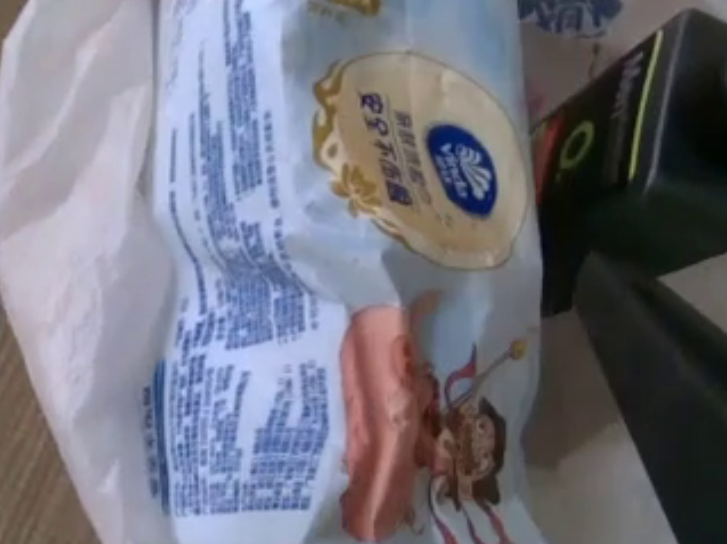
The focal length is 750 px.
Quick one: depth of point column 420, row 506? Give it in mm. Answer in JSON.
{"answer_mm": 155}
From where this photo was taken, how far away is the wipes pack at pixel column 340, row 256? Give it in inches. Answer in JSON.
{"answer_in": 6.1}
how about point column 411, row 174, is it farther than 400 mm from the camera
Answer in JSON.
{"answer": false}
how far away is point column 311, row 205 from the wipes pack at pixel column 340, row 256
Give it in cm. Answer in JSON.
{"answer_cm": 1.2}
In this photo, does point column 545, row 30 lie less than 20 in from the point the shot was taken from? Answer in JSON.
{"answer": true}
